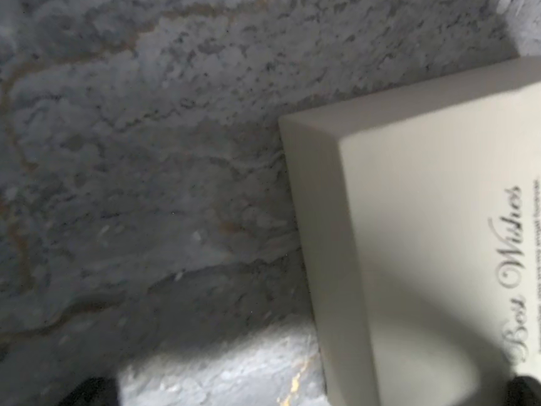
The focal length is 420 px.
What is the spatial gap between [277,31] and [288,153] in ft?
0.088

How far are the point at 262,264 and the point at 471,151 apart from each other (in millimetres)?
57

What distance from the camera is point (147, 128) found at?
0.310 feet

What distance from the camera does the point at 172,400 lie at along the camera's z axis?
112mm

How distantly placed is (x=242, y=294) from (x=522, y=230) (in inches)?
2.65

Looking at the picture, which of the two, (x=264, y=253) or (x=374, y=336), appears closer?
(x=374, y=336)

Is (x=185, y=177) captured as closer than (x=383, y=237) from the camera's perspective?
No

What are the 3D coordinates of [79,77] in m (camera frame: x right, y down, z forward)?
(-0.039, -0.024, 0.089)

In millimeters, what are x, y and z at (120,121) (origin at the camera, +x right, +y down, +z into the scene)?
(-32, -17, 93)

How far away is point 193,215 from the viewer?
102 mm

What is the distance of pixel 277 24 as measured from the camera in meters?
0.096

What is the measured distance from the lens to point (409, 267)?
0.263ft

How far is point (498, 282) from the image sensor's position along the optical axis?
0.086m

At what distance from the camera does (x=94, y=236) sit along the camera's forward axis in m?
0.098

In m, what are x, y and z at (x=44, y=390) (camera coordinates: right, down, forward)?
(-0.050, 0.039, 0.103)

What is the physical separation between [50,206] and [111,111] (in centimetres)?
2.2

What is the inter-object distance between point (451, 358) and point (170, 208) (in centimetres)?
6.9

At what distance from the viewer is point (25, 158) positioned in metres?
0.090

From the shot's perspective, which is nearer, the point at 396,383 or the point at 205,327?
the point at 396,383

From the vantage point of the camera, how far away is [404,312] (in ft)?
0.269
